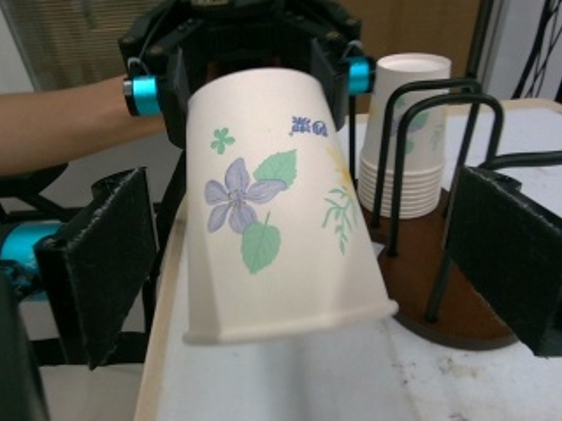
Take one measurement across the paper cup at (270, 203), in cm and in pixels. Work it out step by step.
Actual size ≈ 8.0 cm
Opposite edges: (248, 70), (292, 332)
Size in pixels = √((292 − 248)² + (332 − 70)²) = 266 px
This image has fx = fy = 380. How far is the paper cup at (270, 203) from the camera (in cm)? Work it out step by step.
Depth = focal length × actual size / size in pixels = 380 × 8.0 / 266 = 11.4 cm
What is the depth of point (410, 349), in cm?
23.5
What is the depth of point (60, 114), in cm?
33.6
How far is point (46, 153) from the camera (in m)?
0.355
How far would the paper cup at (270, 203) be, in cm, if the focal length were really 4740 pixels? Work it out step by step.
Depth = focal length × actual size / size in pixels = 4740 × 8.0 / 266 = 142.6 cm
